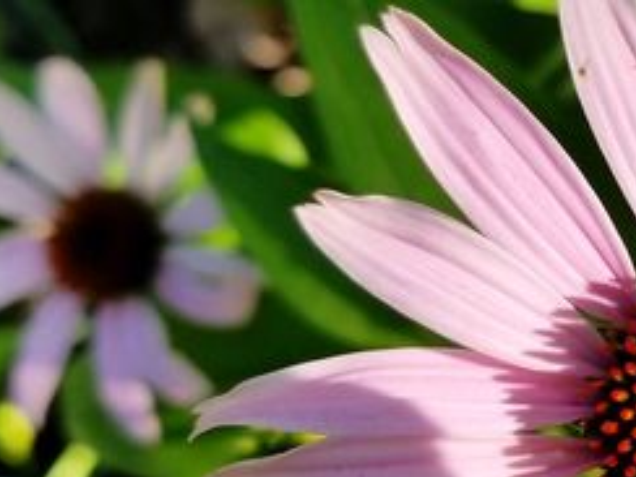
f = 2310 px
farther one between the drooping petal at [400, 397] and the pink coneflower at [89, 241]: the pink coneflower
camera range to pixel [512, 345]: 264 mm
pixel [574, 353] depth: 272 mm
pixel [123, 204] camera depth: 429 mm
pixel [566, 454] camera depth: 275 mm
